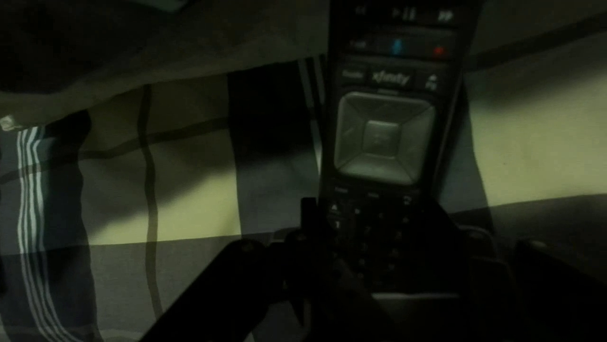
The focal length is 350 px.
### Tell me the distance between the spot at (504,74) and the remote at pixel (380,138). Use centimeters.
11 centimeters

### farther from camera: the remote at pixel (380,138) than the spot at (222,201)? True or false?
false

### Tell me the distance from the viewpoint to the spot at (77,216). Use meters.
0.29 meters

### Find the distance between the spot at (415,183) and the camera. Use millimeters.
132 millimeters

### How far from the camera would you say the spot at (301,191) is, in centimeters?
22 centimeters

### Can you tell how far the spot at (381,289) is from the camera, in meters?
0.16 meters

